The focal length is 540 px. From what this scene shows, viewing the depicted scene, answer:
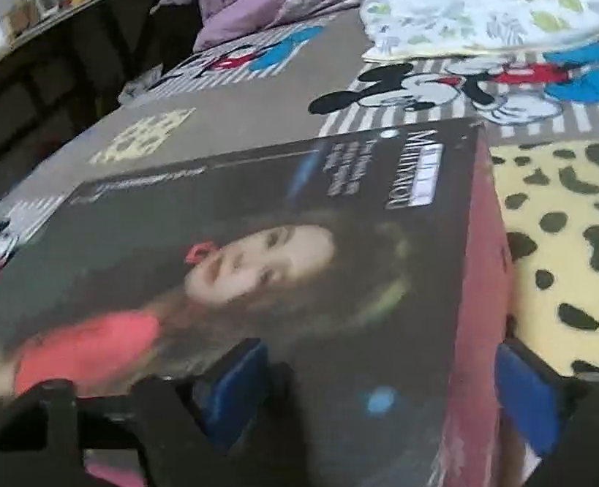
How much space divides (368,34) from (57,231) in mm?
634

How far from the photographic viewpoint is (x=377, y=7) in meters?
0.842

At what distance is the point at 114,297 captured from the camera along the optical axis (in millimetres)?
238

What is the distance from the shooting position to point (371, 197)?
0.229m

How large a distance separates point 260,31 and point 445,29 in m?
0.530

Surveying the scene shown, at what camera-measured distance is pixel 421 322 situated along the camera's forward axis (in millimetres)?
164

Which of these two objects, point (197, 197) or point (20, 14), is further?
point (20, 14)

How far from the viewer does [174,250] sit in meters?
0.252

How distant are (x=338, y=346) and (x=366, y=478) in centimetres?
4.9

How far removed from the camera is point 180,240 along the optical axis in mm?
258

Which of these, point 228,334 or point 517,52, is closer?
point 228,334

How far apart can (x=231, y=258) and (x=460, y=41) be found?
21.05 inches

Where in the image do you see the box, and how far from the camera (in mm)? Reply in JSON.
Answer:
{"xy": [261, 280], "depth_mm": 210}

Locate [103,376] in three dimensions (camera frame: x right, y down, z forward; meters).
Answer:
(-0.077, 0.051, 0.196)

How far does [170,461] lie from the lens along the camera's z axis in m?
0.068

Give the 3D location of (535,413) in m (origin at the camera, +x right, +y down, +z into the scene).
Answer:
(0.046, 0.034, 0.097)

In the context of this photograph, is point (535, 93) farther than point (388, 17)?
No

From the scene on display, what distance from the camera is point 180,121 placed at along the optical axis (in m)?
0.782
